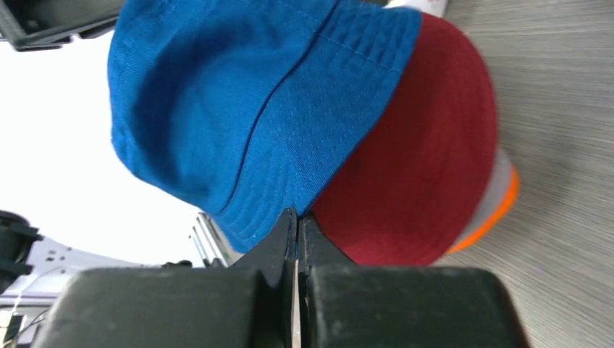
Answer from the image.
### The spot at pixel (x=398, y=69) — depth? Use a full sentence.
Measured from the camera, the spot at pixel (x=398, y=69) is 14.3 centimeters away.

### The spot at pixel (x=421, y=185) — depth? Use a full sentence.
Measured from the camera, the spot at pixel (x=421, y=185) is 18.8 centimeters away.

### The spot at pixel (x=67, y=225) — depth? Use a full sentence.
Measured from the camera, the spot at pixel (x=67, y=225) is 72.9 centimeters away.

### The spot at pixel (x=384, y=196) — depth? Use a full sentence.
Measured from the camera, the spot at pixel (x=384, y=196) is 18.5 centimeters away.

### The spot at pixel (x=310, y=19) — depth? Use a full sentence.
Measured from the camera, the spot at pixel (x=310, y=19) is 15.3 centimeters away.

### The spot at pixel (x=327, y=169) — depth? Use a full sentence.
Measured from the camera, the spot at pixel (x=327, y=169) is 13.6 centimeters away.

